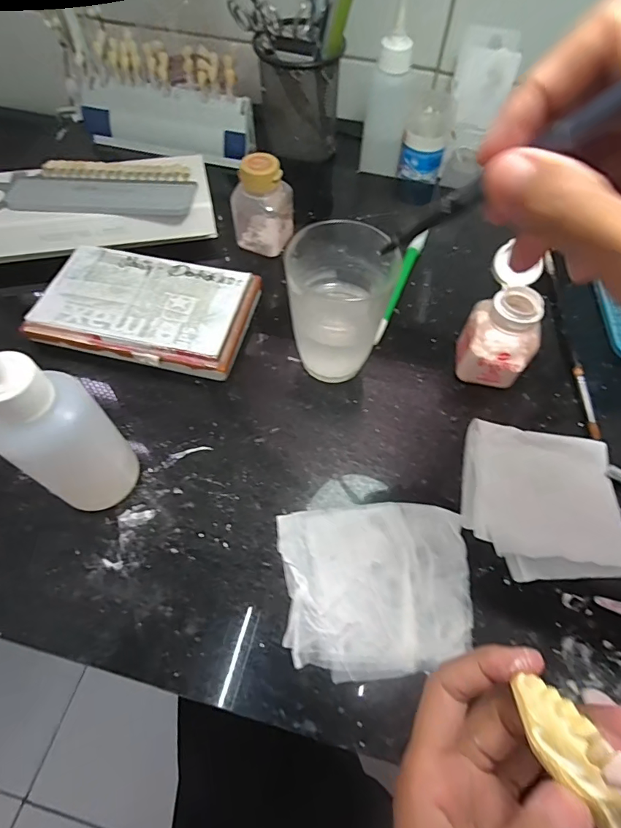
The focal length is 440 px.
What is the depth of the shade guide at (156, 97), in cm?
43.0
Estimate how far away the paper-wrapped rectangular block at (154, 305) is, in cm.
33.3
